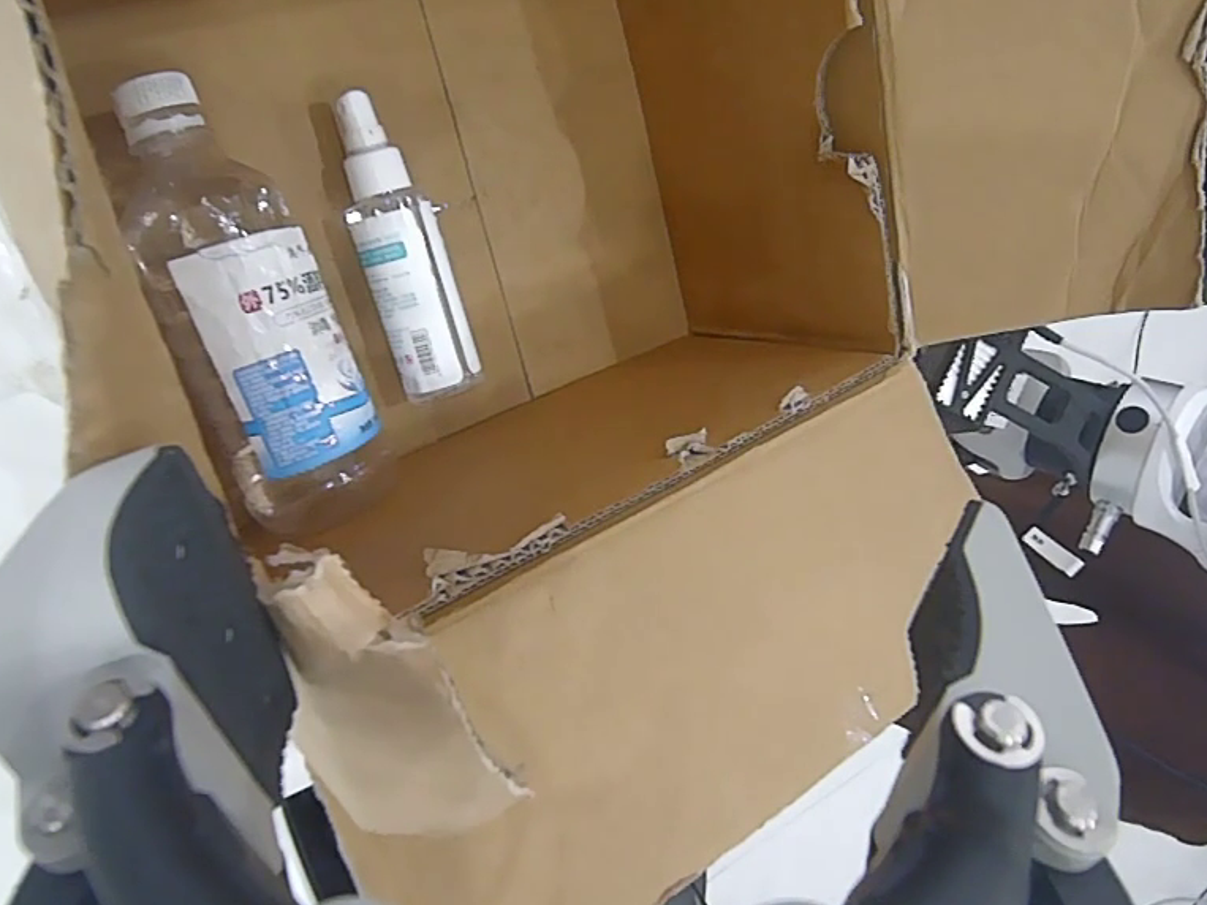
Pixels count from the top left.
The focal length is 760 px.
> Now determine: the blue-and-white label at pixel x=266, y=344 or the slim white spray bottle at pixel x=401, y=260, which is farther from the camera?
slim white spray bottle
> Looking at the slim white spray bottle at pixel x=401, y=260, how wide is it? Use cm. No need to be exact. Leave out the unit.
4
